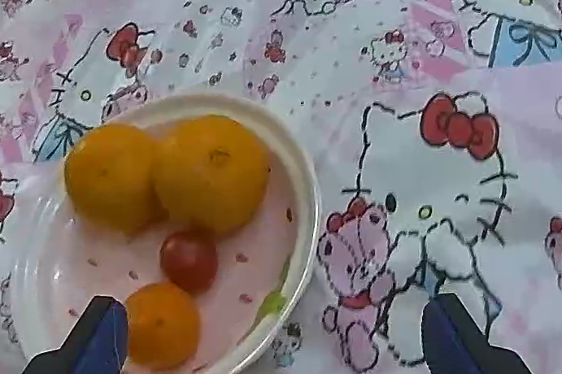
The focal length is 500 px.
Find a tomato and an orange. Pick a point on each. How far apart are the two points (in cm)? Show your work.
Tomato: at (188, 254), depth: about 25.4 cm
Orange: at (211, 166), depth: about 25.0 cm
Difference in the image plane: about 4.7 cm
Depth difference = 25.4 - 25.0 = 0.4 cm
Straight-line distance = sqrt(difference in the image plane^2 + depth difference^2) = sqrt(4.7^2 + 0.4^2) = 4.7 cm
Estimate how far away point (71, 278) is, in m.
0.295
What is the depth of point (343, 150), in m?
0.267
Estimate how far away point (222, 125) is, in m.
0.261
